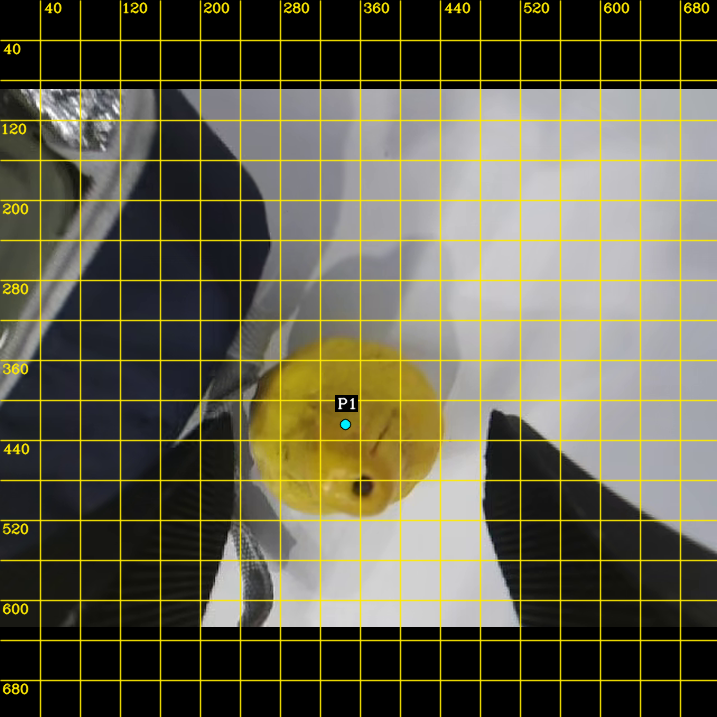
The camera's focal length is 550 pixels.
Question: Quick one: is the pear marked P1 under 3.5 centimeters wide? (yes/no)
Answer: no

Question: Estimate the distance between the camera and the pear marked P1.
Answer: Estimated at 19.5 centimeters.

